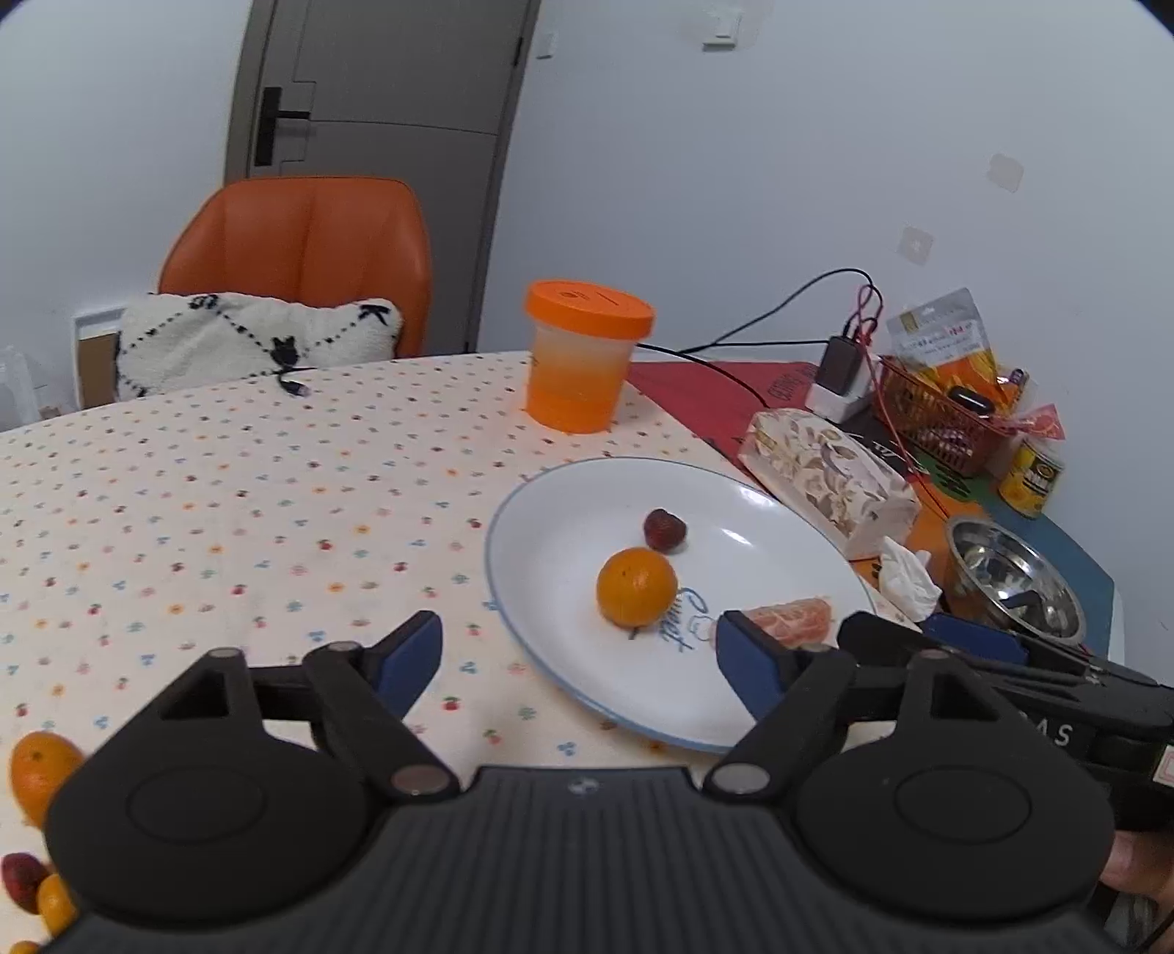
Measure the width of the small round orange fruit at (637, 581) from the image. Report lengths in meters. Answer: 0.039 meters, roughly.
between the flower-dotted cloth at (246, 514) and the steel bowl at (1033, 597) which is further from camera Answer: The steel bowl, I'd say.
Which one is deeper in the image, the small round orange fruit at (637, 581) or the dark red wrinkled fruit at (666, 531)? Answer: The farther one is the dark red wrinkled fruit.
